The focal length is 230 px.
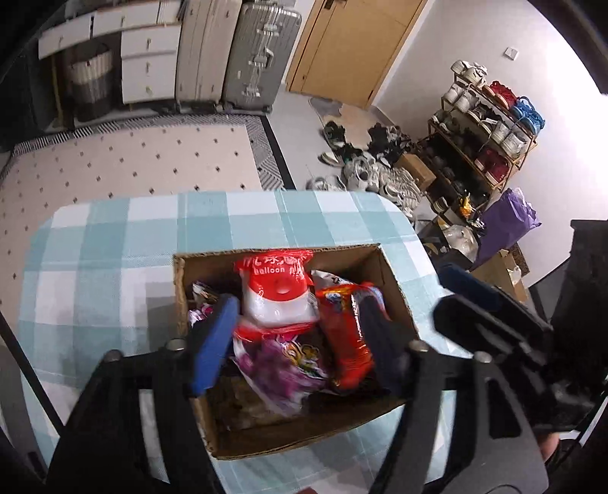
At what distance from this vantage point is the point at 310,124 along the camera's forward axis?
1.626 m

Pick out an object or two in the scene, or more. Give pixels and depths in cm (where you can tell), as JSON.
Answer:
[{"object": "purple packet", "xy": [281, 365]}, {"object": "shoe rack", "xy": [486, 129]}, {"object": "blue checked tablecloth", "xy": [114, 258], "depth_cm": 26.2}, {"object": "red-and-white balloon gum bag", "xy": [277, 293]}, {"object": "dotted rug", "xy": [133, 160], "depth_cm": 94.0}]

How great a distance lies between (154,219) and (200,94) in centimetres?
137.3

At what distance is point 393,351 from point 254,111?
170.9 cm

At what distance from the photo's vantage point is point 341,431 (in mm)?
140

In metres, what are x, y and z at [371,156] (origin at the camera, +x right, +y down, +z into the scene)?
(0.499, -0.558, 1.479)

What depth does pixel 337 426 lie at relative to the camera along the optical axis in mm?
150

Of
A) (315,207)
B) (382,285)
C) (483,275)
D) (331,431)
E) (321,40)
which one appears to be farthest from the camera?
(321,40)

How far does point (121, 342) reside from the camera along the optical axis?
20.9 cm

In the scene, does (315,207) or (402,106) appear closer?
(315,207)

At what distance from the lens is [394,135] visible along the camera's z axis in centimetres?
180.1

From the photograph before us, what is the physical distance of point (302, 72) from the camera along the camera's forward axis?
183.6 centimetres

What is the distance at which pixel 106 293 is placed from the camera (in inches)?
9.17

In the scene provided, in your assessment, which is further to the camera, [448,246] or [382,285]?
[448,246]

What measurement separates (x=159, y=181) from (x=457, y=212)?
156.3 cm

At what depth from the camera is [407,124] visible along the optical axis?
205.3 centimetres

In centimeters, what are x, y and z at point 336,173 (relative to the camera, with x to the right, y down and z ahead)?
(22.0, -37.1, 130.8)

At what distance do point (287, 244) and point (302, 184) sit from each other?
0.827 meters
